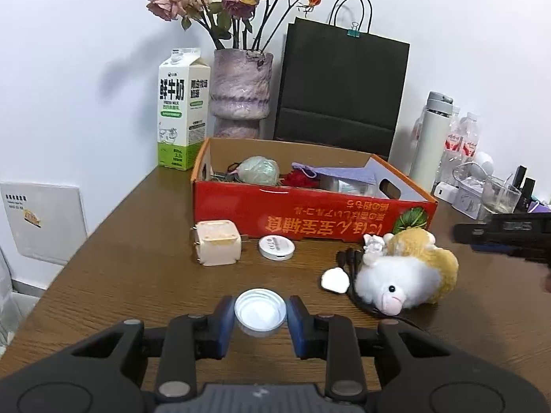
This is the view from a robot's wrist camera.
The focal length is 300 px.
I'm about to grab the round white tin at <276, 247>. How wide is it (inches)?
around 1.6 in
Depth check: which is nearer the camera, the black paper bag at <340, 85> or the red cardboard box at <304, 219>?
the red cardboard box
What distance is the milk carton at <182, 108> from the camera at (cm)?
around 47.1 cm
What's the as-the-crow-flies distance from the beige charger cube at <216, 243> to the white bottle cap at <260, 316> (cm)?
around 16.2 cm
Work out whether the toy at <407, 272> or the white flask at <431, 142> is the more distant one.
the white flask
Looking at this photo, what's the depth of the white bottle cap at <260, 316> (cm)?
around 13.4 cm
